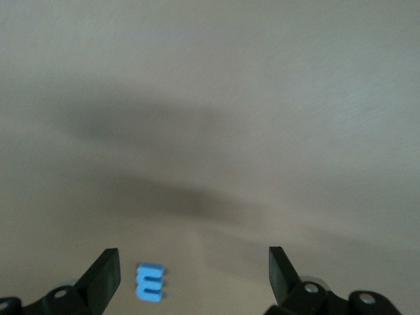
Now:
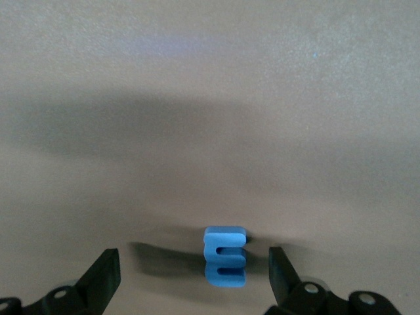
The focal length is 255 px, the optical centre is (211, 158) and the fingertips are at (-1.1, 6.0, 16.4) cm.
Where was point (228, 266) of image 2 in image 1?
[150, 289]
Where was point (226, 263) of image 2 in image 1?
[149, 287]
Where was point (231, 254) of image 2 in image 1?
[153, 281]
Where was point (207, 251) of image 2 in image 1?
[138, 278]
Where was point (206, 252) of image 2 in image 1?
[137, 278]
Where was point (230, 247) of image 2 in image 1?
[152, 276]
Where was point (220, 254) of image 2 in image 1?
[146, 280]
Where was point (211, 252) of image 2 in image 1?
[140, 279]
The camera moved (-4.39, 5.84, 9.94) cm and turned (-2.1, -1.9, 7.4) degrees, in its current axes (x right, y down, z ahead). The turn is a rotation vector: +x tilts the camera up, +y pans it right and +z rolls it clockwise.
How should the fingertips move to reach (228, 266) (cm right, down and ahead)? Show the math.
Match in image 1: (150, 289)
Lens distortion: small
With the camera's turn undone = (150, 289) rotated by (2.1, 1.9, -7.4) degrees = (176, 283)
Shift in x = 176 - 228 = -52 px
Pixels from centre = 176 - 211 = -35 px
Depth = (focal length * move right - pixels from centre * move ahead) / shift = (255 * (-4.39) - (-35) * 9.94) / (-52) = (-1119.45 - (-347.9)) / (-52) = -771.55 / (-52) = 14.8 cm
Right of the camera = (x - centre x) * depth / focal length = (228 - 211) * 14.8 / 255 = 1.0 cm
Down from the camera = (y - centre y) * depth / focal length = (266 - 158) * 14.8 / 255 = 6.3 cm
Offset = (right, down, depth) - fingertips = (1.0, 6.3, 14.8) - (-1.1, 6.0, 16.4) = (2.1, 0.3, -1.6) cm
Between the fingers? maybe
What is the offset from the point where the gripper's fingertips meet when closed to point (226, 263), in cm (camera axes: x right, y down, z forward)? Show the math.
Match in image 1: (149, 287)
Lens distortion: small
With the camera's turn undone = (149, 287) rotated by (2.1, 1.9, -7.4) degrees = (175, 281)
Shift in x = 175 - 226 = -51 px
Pixels from centre = 175 - 211 = -36 px
Depth = (focal length * move right - pixels from centre * move ahead) / shift = (255 * (-4.39) - (-36) * 9.94) / (-51) = (-1119.45 - (-357.84)) / (-51) = -761.61 / (-51) = 14.9 cm
Right of the camera = (x - centre x) * depth / focal length = (226 - 211) * 14.9 / 255 = 0.9 cm
Down from the camera = (y - centre y) * depth / focal length = (263 - 158) * 14.9 / 255 = 6.1 cm
Offset = (right, down, depth) - fingertips = (0.9, 6.1, 14.9) - (-1.1, 6.0, 16.4) = (2.0, 0.1, -1.5) cm
Between the fingers? yes
